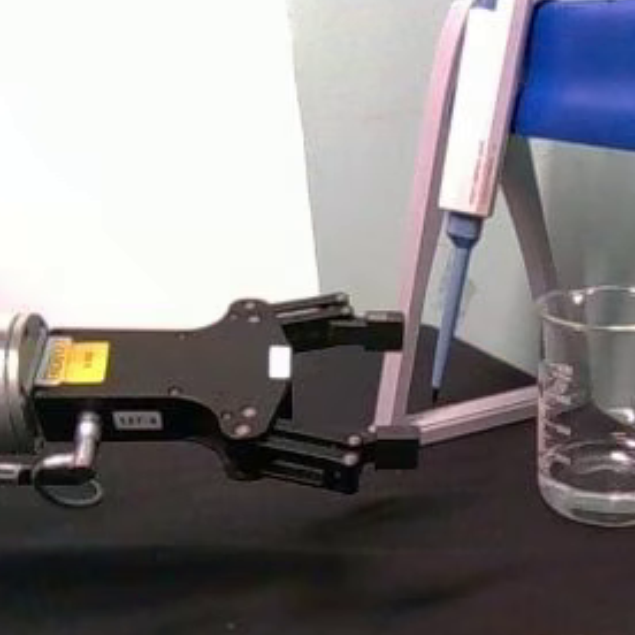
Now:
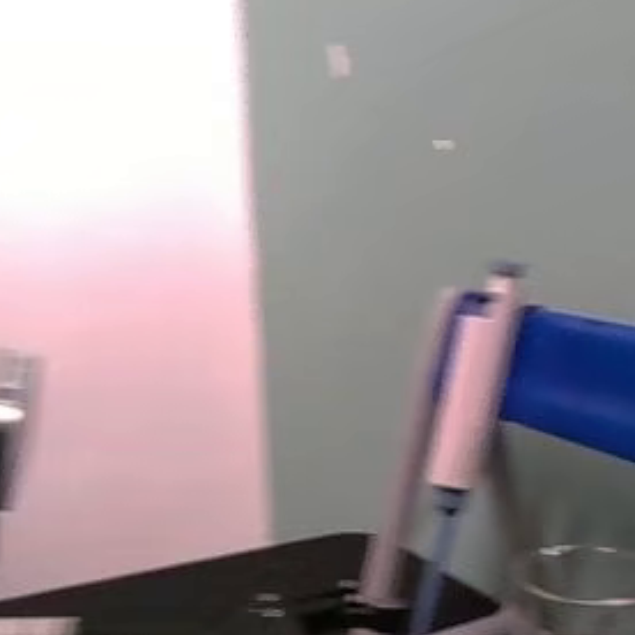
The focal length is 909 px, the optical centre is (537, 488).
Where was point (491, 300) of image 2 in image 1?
out of view
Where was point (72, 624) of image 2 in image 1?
[28, 313]
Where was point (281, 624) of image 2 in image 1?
[265, 331]
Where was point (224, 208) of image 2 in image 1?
out of view
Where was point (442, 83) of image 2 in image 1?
out of view
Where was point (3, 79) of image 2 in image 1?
out of view
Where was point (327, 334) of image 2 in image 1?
[362, 106]
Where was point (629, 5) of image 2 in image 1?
out of view
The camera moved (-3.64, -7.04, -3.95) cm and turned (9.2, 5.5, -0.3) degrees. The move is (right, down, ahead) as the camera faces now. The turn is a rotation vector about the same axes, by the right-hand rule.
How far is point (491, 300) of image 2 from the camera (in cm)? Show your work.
Match in image 1: out of view, so can't triangulate
Estimated depth ~ 53.0 cm
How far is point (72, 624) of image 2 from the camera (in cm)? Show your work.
Match in image 1: (28, 313)
Lens distortion: small
Corrected for the turn = (28, 313) rotated by (-9.2, -5.5, 0.3) degrees = (-82, 452)
Shift in y = 452 - 624 = -172 px
Pixels from centre = 452 - 488 = -36 px
Depth = (focal length * move down - pixels from centre * move ahead) / shift = (909 * (-7.04) - (-36) * (-3.95)) / (-172) = (-6399.36 - 142.2) / (-172) = -6541.56 / (-172) = 38.0 cm
